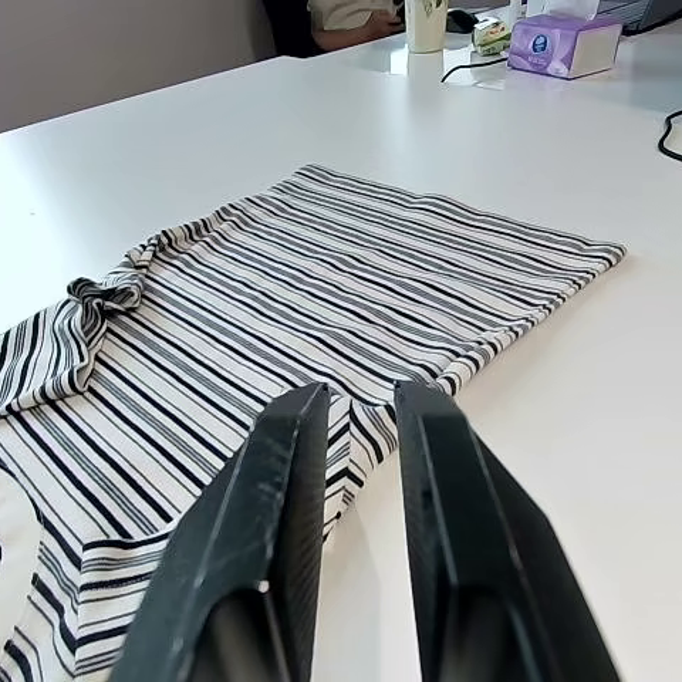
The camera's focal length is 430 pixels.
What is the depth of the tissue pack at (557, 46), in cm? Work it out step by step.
Actual size: about 15.2 cm
Opposite edges: (510, 43), (617, 51)
Size in pixels = sqrt((617 - 510)^2 + (51 - 43)^2) = 107 px
Depth = focal length * actual size / size in pixels = 430 * 15.2 / 107 = 61.1 cm
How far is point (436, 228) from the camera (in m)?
0.355
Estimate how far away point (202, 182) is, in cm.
47.1
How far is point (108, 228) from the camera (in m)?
0.418
